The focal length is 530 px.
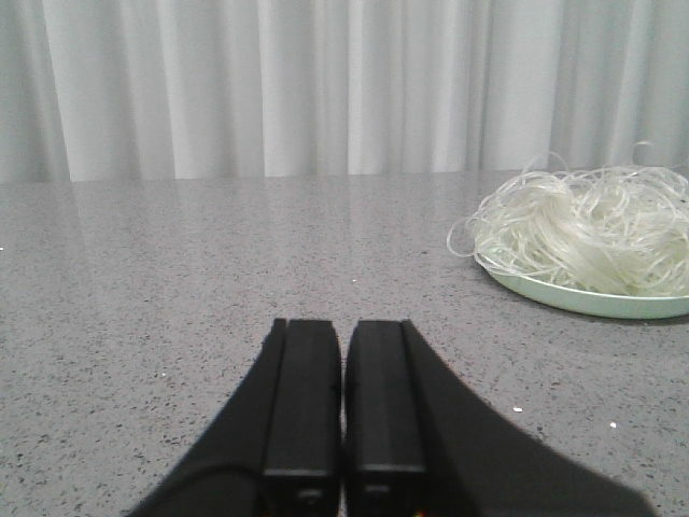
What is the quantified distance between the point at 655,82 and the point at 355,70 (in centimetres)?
44.8

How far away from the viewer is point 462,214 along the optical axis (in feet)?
1.92

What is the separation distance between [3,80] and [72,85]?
9.9 cm

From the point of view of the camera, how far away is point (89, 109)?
75.2 centimetres

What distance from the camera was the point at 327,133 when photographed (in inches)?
31.17

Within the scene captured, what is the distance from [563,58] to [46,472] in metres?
0.79

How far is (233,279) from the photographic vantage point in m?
0.43

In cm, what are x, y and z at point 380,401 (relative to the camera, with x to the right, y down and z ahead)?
(0.6, 2.8, 8.9)

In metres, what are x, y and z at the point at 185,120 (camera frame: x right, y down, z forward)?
(-0.228, -0.164, 0.757)

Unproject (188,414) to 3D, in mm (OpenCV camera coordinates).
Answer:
(-79, 90, 267)

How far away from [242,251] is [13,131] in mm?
497

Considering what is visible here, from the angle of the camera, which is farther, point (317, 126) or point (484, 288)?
point (317, 126)

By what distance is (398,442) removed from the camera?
80 millimetres

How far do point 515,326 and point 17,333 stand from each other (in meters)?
0.33

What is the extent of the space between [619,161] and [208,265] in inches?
25.97

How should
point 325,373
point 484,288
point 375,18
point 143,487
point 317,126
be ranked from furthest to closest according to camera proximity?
point 317,126 → point 375,18 → point 484,288 → point 143,487 → point 325,373

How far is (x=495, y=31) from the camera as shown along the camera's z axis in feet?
2.51

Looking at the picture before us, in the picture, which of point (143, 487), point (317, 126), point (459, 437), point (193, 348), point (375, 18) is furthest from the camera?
point (317, 126)

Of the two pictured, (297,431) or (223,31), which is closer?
(297,431)

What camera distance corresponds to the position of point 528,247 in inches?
15.76

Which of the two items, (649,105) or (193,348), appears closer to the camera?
(193,348)

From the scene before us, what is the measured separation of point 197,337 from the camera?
13.36 inches

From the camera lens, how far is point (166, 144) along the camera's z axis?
2.556 ft
